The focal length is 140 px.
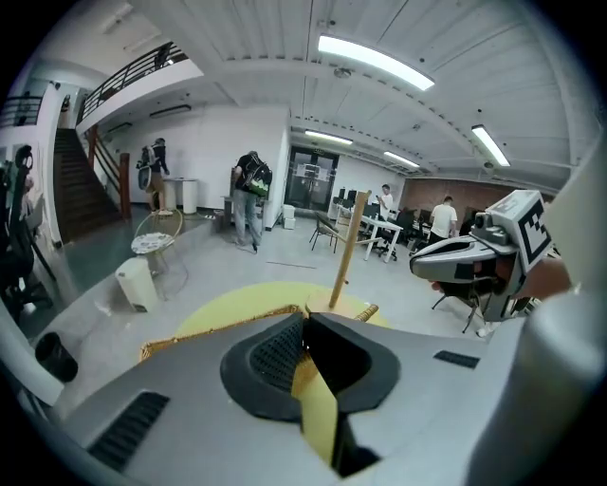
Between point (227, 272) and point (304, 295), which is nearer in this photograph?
point (304, 295)

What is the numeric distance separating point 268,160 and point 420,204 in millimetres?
4661

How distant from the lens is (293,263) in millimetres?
2020

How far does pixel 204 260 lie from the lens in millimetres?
1666

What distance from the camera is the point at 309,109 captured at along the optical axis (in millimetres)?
2361

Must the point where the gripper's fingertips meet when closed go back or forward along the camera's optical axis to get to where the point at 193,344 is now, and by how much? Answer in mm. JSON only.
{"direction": "back", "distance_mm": 63}

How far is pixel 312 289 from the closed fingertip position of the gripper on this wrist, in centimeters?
38.2

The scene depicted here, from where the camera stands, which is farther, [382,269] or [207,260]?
[382,269]

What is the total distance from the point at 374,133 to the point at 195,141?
4.043 meters

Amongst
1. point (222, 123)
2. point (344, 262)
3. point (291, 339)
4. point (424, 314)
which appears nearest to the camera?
point (291, 339)

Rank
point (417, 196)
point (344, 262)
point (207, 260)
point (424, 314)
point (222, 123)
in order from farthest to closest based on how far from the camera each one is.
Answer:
point (417, 196) > point (222, 123) > point (207, 260) > point (424, 314) > point (344, 262)

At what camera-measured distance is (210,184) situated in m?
2.632

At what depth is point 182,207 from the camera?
2.686 meters

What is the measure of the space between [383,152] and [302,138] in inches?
94.10

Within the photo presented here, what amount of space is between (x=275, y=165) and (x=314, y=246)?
5.846ft

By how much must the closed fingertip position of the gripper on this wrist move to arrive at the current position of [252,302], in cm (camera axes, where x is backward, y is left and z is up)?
(-27.1, 15.0, -12.5)

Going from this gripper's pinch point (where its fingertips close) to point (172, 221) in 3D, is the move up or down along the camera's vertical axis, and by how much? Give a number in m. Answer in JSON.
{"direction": "up", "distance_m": 0.367}

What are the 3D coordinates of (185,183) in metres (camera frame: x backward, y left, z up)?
(-2.192, 2.243, 1.093)

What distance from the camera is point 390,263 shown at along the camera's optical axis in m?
2.478

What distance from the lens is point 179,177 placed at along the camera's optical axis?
2.438m

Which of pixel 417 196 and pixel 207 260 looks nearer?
pixel 207 260

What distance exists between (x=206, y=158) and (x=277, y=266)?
2714 millimetres

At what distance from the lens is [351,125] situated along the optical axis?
268.8cm

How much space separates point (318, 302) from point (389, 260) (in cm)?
280.5

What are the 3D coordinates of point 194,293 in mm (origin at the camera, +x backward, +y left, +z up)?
(-1140, 1031, -515)

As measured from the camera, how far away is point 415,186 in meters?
3.962

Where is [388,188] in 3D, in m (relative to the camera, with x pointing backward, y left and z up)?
(-2.760, -1.895, 1.143)
